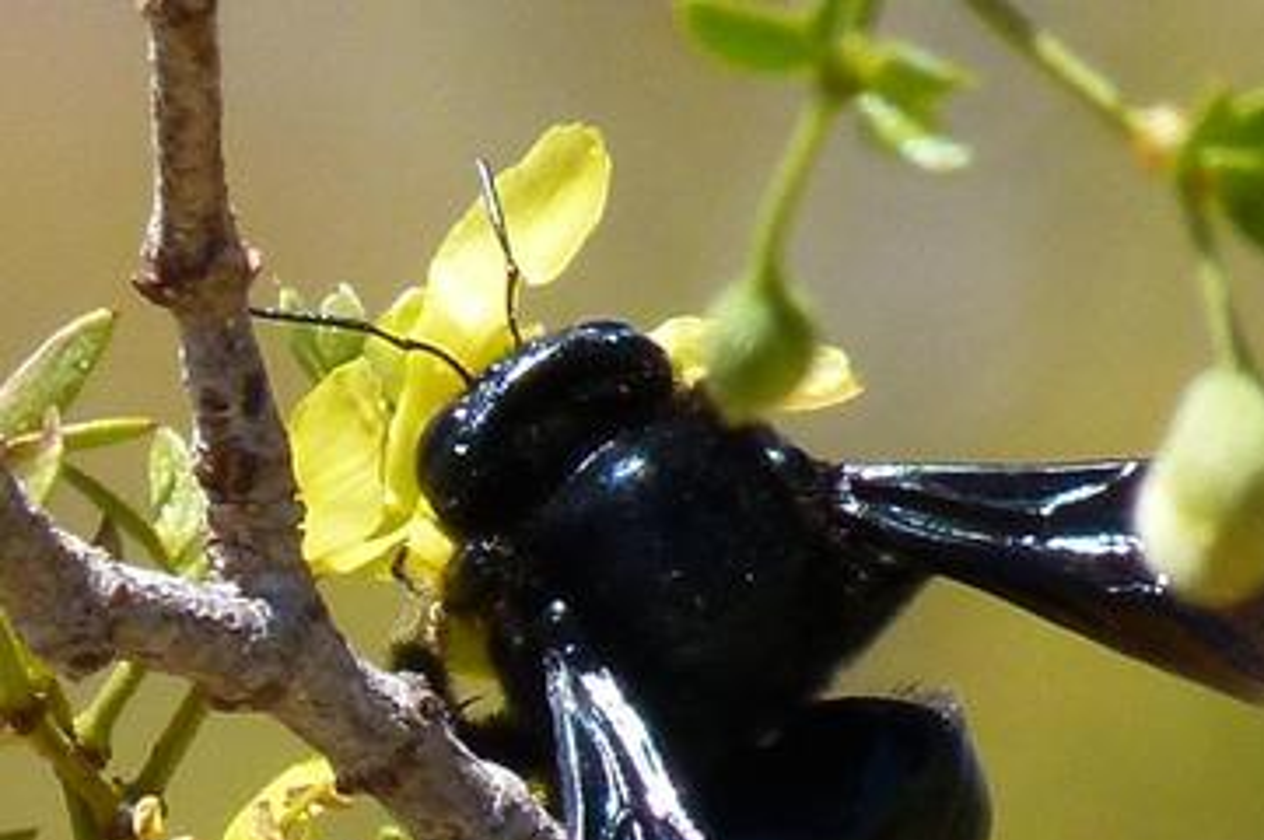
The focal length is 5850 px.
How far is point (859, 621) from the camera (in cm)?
20.0
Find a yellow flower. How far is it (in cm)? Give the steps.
Location: (474, 334)
Edge pixels: (306, 523), (607, 187)
Apparent size = √((607 - 306)² + (523 - 187)²) = 451 px
True size ≈ 1.5 cm
Depth = focal length × true size / apparent size = 5850 × 1.5 / 451 = 19.5 cm
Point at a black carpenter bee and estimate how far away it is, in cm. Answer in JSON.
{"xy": [747, 638], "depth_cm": 19.7}
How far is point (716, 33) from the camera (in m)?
0.143
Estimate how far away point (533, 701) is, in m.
0.197
